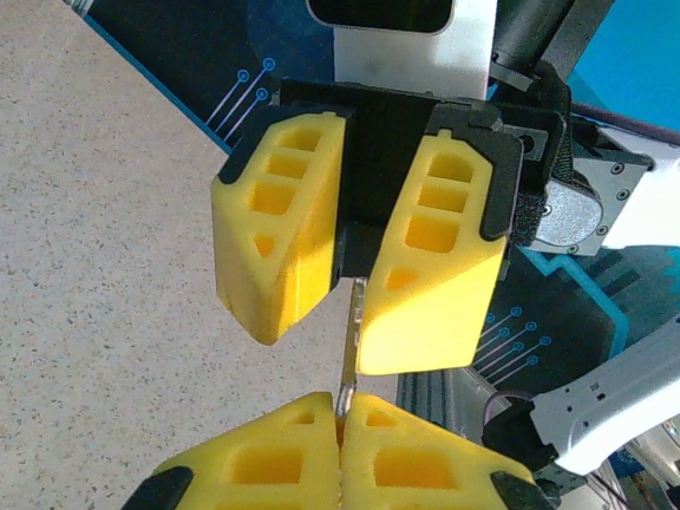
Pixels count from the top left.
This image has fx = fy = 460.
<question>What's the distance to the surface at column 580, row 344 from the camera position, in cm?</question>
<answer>approximately 75 centimeters</answer>
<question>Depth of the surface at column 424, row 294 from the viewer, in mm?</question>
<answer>approximately 91 millimeters</answer>
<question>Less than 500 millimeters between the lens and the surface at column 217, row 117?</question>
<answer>no</answer>
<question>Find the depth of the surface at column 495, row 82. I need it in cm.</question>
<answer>approximately 21 centimeters</answer>
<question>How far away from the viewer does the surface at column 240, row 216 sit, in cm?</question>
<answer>approximately 10 centimeters</answer>
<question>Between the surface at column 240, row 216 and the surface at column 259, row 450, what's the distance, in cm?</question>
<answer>approximately 5 centimeters</answer>
